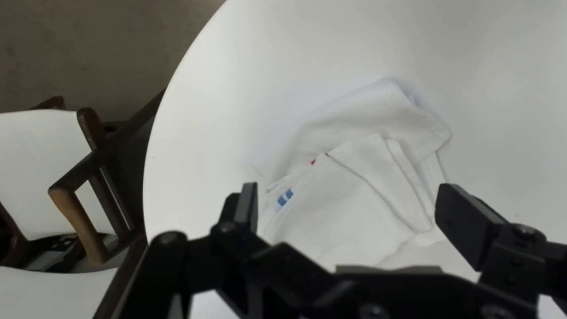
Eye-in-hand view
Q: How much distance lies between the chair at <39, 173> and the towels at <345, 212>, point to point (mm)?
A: 930 millimeters.
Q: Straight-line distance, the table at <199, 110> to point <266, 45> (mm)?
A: 124 millimeters.
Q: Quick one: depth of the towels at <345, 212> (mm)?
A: 402 millimeters.
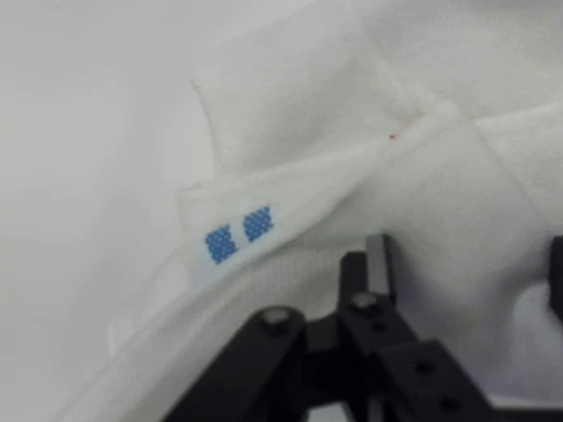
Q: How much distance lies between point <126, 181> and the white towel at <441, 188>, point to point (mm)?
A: 143 millimeters.
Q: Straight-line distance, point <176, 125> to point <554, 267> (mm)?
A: 153 millimeters.
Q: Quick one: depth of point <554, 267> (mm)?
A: 157 millimeters.
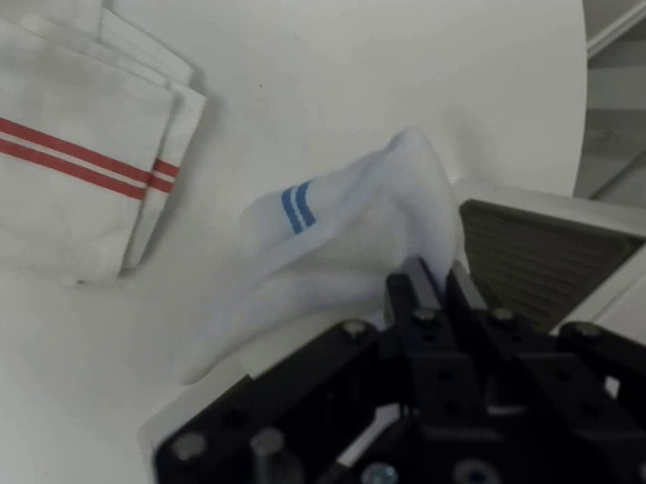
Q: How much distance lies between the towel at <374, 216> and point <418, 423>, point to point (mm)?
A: 88 millimeters.
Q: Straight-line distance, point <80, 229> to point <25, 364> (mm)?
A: 145 millimeters.
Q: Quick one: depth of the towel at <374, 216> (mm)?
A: 166 millimeters.
